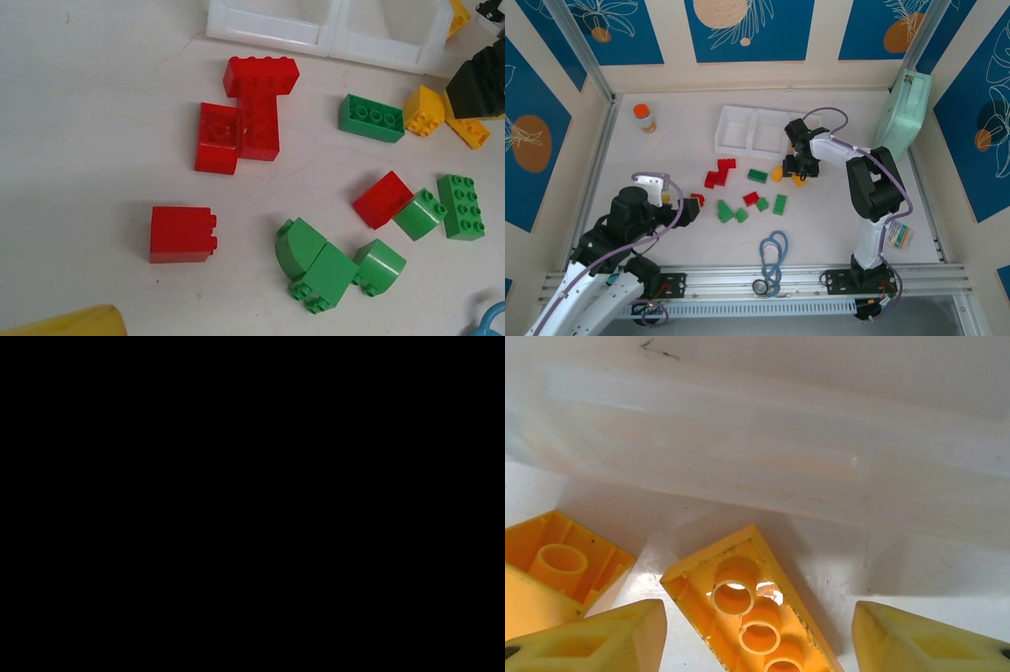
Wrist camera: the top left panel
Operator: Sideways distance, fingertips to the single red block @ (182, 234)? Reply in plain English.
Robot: Measured left/right from the fingertips, the single red block @ (182, 234) sits 3.4 inches left.
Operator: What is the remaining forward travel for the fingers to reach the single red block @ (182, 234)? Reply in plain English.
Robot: To be level with the single red block @ (182, 234), the gripper must still advance 5.7 inches.
